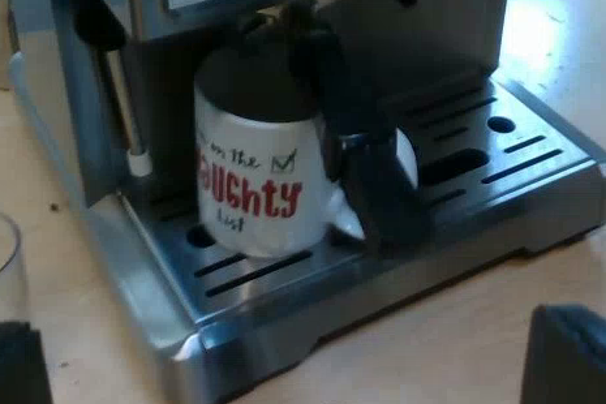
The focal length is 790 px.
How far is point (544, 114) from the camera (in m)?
0.543
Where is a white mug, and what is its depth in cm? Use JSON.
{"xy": [270, 201], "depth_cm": 40.4}
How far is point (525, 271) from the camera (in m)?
0.509
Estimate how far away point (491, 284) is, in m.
0.501
